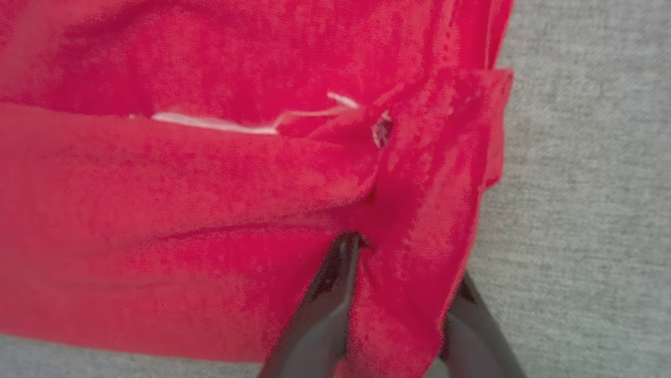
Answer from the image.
For this image, is the surface at (268, 245) less than 200 millimeters away from the camera?
Yes
how far the surface at (103, 62) from the surface at (232, 24)
[millimetres]
33 millimeters or so.
What's the length of the vector from the surface at (268, 245) to the surface at (93, 110) in millimetres?
I get 53 millimeters.
From where this photo was taken, how far away is the surface at (103, 62) in millimetres?
The surface at (103, 62) sits about 98 millimeters away.
Estimate the distance that separates the surface at (85, 106) and the surface at (75, 298). [millimetres]
About 50 millimeters.
